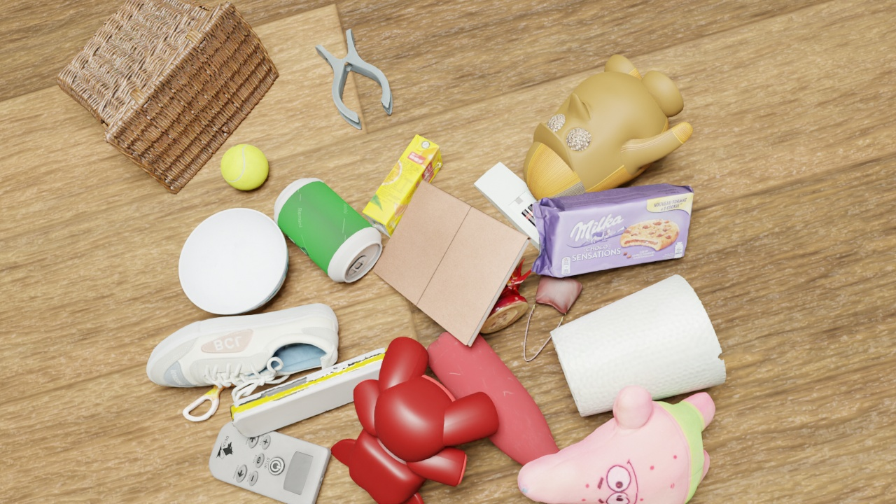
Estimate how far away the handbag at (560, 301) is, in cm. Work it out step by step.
Endpoints: (558, 278), (530, 362)
True span ~ 11.2 cm
Span in the image = sqrt((558 - 530)**2 + (362 - 278)**2) = 89 px
Focal length ~ 640 px
Depth = focal length * true span / span in the image = 640 * 11.2 / 89 = 80.5 cm
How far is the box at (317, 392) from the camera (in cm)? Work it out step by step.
Endpoints: (233, 424), (379, 369)
True span ~ 19.3 cm
Span in the image = sqrt((379 - 233)**2 + (424 - 369)**2) = 156 px
Depth = focal length * true span / span in the image = 640 * 19.3 / 156 = 79.2 cm
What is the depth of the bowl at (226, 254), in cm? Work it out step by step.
Endpoints: (178, 261), (288, 261)
True span ~ 14.8 cm
Span in the image = 288 - 178 = 110 px
Depth = focal length * true span / span in the image = 640 * 14.8 / 110 = 86.1 cm
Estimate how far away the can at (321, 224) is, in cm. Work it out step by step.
Endpoints: (284, 188), (370, 270)
True span ~ 15.9 cm
Span in the image = sqrt((370 - 284)**2 + (270 - 188)**2) = 119 px
Depth = focal length * true span / span in the image = 640 * 15.9 / 119 = 85.5 cm
